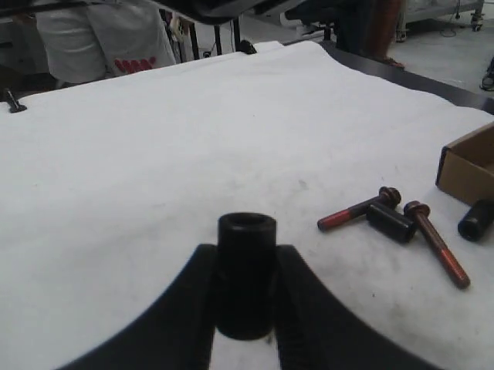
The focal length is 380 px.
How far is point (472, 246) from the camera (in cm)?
28.4
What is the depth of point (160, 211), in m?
0.342
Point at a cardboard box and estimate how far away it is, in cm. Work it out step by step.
Pixel: (465, 173)
Edges: (465, 136), (465, 202)
Size in pixels = 202 − 136 = 66 px
Actual size ≈ 5.9 cm
Distance = focal length × actual size / size in pixels = 380 × 5.9 / 66 = 34.0 cm
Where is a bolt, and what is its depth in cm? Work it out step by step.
Pixel: (417, 211)
Edges: (410, 202), (469, 284)
Size in pixels = √((469 − 410)² + (284 − 202)²) = 101 px
Actual size ≈ 7.4 cm
Distance = focal length × actual size / size in pixels = 380 × 7.4 / 101 = 27.8 cm
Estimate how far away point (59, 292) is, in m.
0.271
